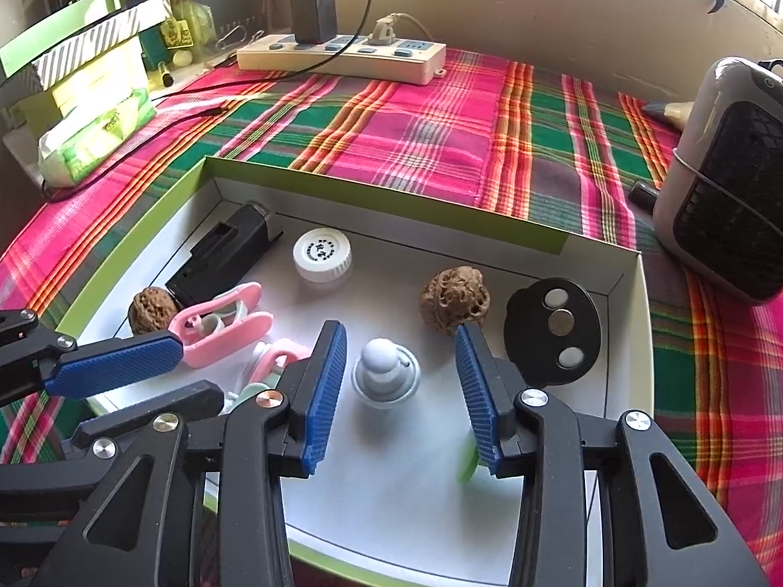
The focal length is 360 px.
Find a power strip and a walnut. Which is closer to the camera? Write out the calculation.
Power strip: pixel (411, 61), depth: about 31.0 cm
Walnut: pixel (456, 296), depth: about 13.1 cm
Comparison: 13.1 < 31.0
Answer: walnut
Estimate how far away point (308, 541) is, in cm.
9.0
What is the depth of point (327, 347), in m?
0.102
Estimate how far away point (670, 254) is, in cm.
17.7
